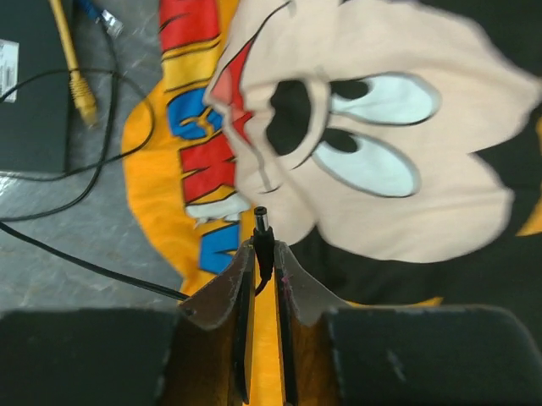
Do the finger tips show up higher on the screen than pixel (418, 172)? no
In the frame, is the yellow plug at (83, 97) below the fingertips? no
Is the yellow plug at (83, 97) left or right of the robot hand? left
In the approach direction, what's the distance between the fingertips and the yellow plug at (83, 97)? around 178mm
